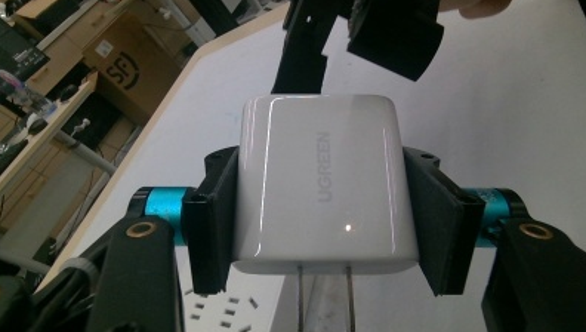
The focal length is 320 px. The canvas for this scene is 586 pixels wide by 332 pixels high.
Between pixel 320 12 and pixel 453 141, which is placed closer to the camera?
pixel 320 12

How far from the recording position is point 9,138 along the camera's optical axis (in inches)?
58.70

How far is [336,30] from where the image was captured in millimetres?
382

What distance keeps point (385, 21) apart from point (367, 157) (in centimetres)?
5.4

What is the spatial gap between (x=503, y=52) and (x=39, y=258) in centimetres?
245.5

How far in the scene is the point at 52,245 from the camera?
209.2 cm

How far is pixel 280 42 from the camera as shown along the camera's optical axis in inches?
17.73

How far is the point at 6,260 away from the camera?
1423 millimetres

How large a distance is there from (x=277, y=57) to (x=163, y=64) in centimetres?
288.1

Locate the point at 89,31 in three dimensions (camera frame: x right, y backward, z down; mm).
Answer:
(-1695, -2648, -1115)

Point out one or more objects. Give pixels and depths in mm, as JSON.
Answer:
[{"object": "charger", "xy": [324, 186], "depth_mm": 85}]

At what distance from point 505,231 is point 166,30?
3.35m

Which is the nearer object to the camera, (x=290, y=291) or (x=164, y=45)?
(x=290, y=291)

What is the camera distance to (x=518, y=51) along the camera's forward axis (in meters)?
0.22

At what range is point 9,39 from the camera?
5.200 feet

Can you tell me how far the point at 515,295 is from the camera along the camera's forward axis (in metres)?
0.06

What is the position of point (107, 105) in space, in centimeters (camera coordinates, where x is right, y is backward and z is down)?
(-164.2, -281.2, -52.9)

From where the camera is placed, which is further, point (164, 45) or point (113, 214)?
point (164, 45)
